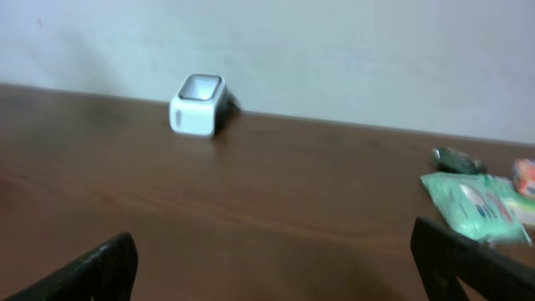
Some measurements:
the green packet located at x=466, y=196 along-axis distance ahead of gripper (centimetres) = 21.8
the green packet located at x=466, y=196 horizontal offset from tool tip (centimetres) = 25.7 to the right
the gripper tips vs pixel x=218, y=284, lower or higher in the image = higher
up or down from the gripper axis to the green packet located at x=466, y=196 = down
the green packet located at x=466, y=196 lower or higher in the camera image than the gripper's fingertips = higher
